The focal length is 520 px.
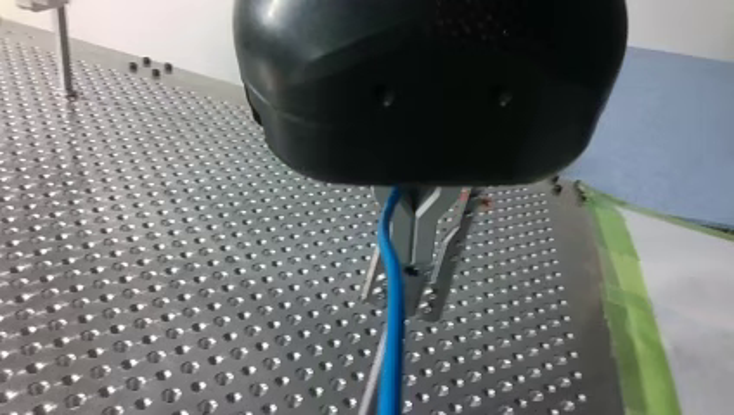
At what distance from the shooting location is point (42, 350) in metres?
0.282

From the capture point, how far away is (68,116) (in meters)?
0.508

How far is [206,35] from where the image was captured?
3.572ft

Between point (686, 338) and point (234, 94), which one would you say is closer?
point (686, 338)

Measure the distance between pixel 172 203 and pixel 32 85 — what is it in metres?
0.262

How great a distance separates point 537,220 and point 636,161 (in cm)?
28.9

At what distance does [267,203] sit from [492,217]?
8.79 inches

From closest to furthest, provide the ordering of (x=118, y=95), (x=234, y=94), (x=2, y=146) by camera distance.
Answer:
(x=2, y=146) < (x=118, y=95) < (x=234, y=94)

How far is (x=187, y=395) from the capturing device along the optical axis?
0.278 m

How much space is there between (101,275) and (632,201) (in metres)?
0.597

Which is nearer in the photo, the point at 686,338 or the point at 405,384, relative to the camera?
the point at 405,384

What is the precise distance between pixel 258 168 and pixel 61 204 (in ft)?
0.558

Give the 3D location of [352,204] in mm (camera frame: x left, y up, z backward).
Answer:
(19, 18, -485)

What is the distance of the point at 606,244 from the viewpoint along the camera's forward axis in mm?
529

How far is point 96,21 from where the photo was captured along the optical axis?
1.036 m

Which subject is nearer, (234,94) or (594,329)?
(594,329)

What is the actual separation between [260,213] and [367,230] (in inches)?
3.61

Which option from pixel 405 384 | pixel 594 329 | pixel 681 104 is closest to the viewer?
pixel 405 384

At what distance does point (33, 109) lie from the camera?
1.652 feet

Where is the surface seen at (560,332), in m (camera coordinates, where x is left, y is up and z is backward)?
(-0.139, -0.081, -0.391)

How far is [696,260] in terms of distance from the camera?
1.807 feet

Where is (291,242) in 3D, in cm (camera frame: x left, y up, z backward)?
(6.4, -1.5, -41.3)

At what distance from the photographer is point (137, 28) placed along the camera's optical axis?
1064 millimetres
